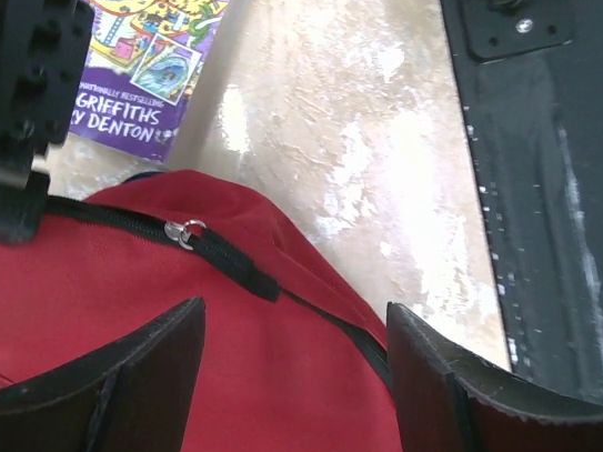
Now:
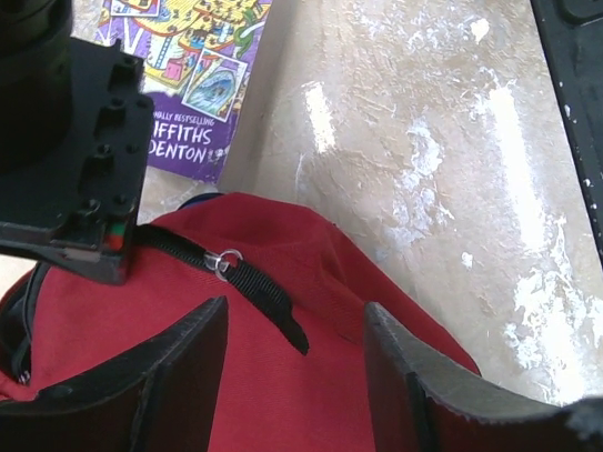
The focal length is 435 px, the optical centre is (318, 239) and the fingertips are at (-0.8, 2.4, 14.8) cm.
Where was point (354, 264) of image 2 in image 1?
[297, 243]
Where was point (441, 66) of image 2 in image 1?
[373, 80]
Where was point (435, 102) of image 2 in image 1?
[366, 111]
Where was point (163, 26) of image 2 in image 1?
[116, 5]
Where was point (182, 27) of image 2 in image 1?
[136, 9]
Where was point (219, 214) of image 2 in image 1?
[171, 189]
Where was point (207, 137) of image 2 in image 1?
[155, 117]
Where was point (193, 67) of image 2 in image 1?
[145, 49]
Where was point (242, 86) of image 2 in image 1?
[195, 73]
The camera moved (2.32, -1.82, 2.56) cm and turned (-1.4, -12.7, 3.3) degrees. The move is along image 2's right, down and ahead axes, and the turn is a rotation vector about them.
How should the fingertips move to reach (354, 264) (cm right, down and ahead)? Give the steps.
Match in image 1: (297, 243)
Lens distortion: small
Corrected for the turn = (297, 243) rotated by (1.4, 12.7, -3.3) degrees = (394, 231)
Parallax in x = 394 − 354 = 40 px
Pixels from centre = 394 − 318 = 76 px
Depth = (focal length × move right − pixels from centre × move ahead) / parallax = (435 × 2.32 − 76 × 2.56) / 40 = (1009.2 − 194.56) / 40 = 814.64 / 40 = 20.4 cm
Right of the camera = (x − centre x) × depth / focal length = (354 − 318) × 20.4 / 435 = 1.7 cm
Down from the camera = (y − centre y) × depth / focal length = (264 − 239) × 20.4 / 435 = 1.2 cm
From the fingertips = (right, down, depth) − fingertips = (1.7, 1.2, 20.4) − (-0.8, 2.4, 14.8) = (2.5, -1.2, 5.6) cm
Between the fingers? no
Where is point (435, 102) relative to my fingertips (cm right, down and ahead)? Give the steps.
Match in image 1: (366, 111)
Lens distortion: small
Corrected for the turn = (366, 111) rotated by (1.4, 12.7, -3.3) degrees = (460, 87)
Parallax in x = 460 − 435 = 25 px
Pixels from centre = 460 − 318 = 142 px
Depth = (focal length × move right − pixels from centre × move ahead) / parallax = (435 × 2.32 − 142 × 2.56) / 25 = (1009.2 − 363.52) / 25 = 645.68 / 25 = 25.8 cm
Right of the camera = (x − centre x) × depth / focal length = (435 − 318) × 25.8 / 435 = 6.9 cm
Down from the camera = (y − centre y) × depth / focal length = (102 − 239) × 25.8 / 435 = -8.1 cm
From the fingertips = (right, down, depth) − fingertips = (6.9, -8.1, 25.8) − (-0.8, 2.4, 14.8) = (7.7, -10.5, 11.0) cm
Between the fingers? no
